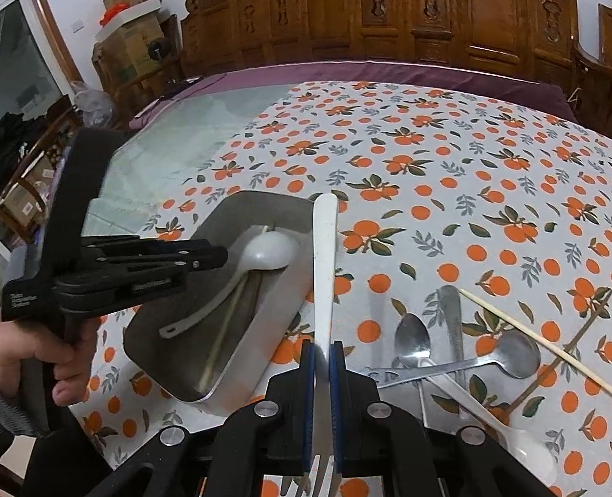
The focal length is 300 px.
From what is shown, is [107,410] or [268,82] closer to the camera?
[107,410]

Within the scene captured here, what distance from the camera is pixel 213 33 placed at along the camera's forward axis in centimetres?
139.5

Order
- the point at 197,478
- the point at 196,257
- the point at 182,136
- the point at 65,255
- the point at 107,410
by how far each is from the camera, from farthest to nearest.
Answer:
the point at 182,136, the point at 107,410, the point at 196,257, the point at 65,255, the point at 197,478

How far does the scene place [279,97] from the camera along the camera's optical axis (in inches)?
25.31

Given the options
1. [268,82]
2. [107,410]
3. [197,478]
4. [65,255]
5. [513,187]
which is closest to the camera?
[197,478]

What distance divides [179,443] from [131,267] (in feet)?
0.408

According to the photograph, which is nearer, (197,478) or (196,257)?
(197,478)

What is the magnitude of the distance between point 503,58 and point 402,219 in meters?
1.052

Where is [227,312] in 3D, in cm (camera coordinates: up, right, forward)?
(-6.2, -7.9, 28.7)

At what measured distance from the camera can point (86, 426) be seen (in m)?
0.232

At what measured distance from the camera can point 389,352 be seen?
0.226 meters

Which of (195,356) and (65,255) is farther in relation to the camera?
(195,356)

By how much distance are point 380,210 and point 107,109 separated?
192.6 cm

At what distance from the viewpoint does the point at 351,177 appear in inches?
14.97

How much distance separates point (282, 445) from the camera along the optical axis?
0.214 ft

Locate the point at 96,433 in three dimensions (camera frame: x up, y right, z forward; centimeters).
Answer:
(-19.5, -23.8, 22.5)

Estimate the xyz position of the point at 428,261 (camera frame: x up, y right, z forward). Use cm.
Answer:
(-1.1, 11.8, 27.3)

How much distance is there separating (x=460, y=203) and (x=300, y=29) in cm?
133.4

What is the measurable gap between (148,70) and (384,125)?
1.767 m

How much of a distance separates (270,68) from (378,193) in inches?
49.84

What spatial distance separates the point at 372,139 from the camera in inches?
17.09

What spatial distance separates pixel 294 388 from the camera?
88mm

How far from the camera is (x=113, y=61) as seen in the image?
136.5 cm
